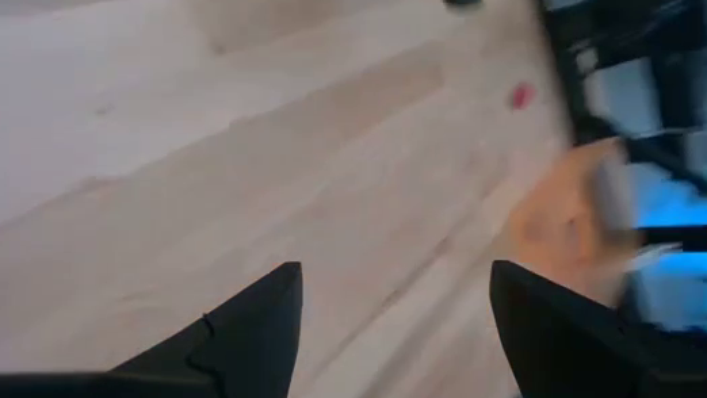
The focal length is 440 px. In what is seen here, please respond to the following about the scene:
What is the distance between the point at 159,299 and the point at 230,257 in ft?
0.17

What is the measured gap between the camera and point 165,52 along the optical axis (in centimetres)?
27.5

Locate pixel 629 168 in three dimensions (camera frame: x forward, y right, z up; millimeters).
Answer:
(687, 438, 48)

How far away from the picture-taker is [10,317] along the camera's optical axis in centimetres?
21.4

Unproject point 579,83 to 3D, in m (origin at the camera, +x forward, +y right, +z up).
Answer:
(0.652, 0.338, 0.174)

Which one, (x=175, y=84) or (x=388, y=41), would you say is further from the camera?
(x=388, y=41)

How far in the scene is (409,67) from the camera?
431mm

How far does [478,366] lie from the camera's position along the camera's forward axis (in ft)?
1.54

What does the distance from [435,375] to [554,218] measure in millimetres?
316

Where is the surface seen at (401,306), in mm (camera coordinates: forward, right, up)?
(398, 44, -98)

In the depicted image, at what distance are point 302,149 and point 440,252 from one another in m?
0.19

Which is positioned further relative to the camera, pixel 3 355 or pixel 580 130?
pixel 580 130

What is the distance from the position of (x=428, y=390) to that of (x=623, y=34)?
0.54 m

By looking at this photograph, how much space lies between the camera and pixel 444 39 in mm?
474

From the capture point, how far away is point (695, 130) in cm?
95.9

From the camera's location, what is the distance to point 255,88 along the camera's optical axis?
1.033ft

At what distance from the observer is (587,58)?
0.66 m

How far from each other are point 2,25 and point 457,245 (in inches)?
15.60

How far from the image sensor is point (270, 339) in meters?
0.08

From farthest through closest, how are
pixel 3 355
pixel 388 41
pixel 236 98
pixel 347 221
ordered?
pixel 388 41 → pixel 347 221 → pixel 236 98 → pixel 3 355

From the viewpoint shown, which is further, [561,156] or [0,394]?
[561,156]

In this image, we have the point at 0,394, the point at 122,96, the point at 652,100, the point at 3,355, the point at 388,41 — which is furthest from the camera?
the point at 652,100

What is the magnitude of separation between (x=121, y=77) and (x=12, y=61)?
0.05 metres
